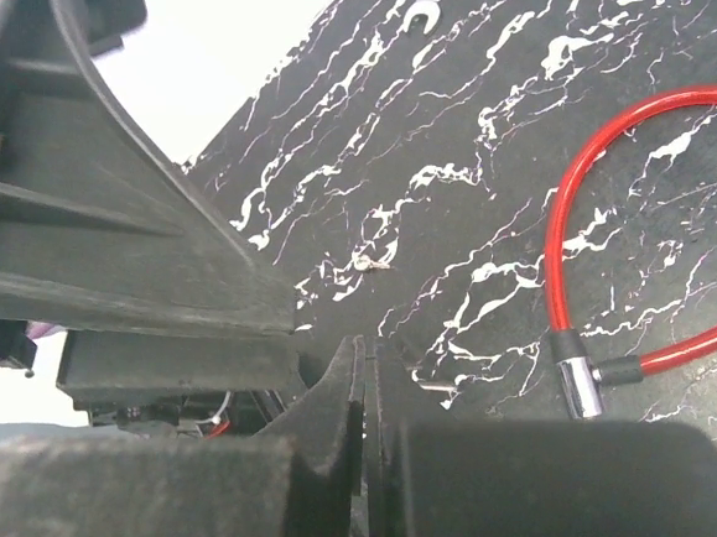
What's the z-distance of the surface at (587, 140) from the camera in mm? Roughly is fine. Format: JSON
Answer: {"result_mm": 410}
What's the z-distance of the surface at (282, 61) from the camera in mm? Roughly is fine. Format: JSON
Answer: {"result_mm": 607}
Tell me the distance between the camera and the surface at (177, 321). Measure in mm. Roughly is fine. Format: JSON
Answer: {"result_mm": 130}
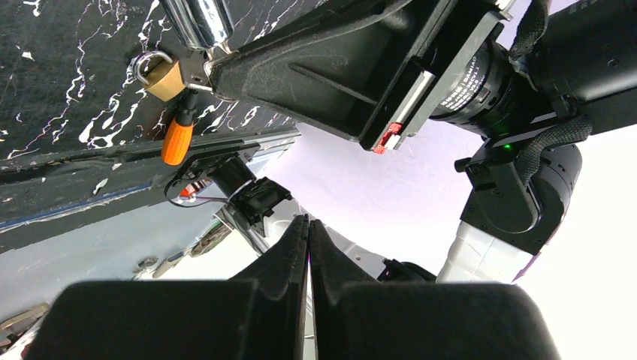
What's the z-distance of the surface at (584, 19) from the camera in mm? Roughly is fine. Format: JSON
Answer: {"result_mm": 164}
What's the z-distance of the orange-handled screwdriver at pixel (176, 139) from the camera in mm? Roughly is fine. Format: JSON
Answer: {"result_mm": 355}
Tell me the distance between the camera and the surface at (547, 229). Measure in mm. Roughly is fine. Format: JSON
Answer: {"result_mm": 217}
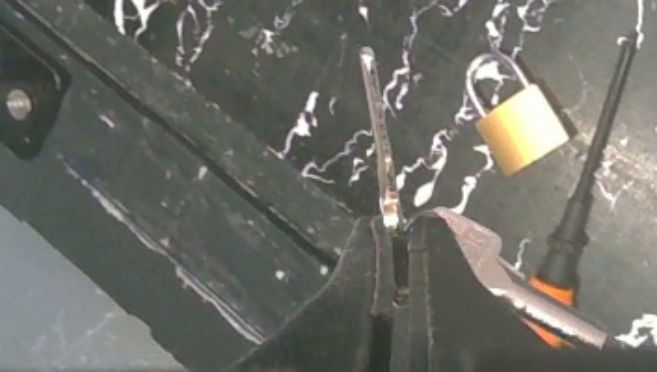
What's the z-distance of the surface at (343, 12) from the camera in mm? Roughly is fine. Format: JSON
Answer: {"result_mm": 422}
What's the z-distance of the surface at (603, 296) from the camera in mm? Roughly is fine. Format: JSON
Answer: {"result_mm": 381}
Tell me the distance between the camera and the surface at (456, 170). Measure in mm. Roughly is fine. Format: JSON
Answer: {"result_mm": 407}
